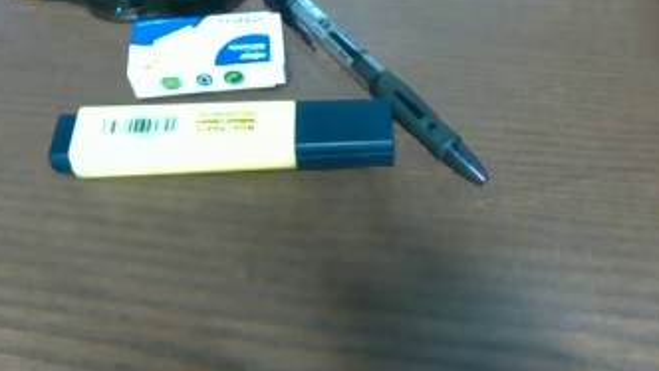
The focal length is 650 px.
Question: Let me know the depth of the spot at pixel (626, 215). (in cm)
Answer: About 21.5 cm.

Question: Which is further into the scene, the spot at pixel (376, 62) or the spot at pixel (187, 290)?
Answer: The spot at pixel (376, 62).

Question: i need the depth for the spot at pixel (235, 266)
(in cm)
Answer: About 20.9 cm.

